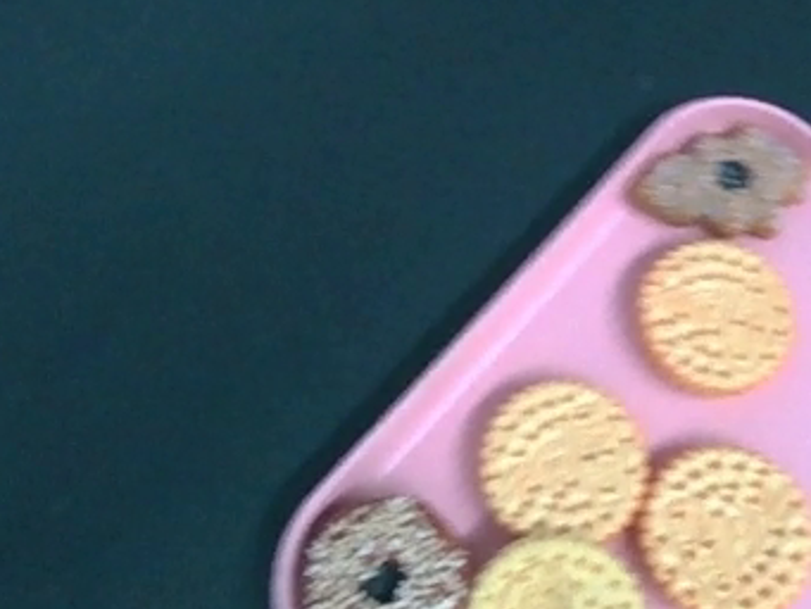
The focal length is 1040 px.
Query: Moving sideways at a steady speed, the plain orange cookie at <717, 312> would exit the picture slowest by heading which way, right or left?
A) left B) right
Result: A
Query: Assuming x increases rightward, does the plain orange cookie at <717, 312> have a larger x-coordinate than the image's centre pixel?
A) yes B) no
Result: A
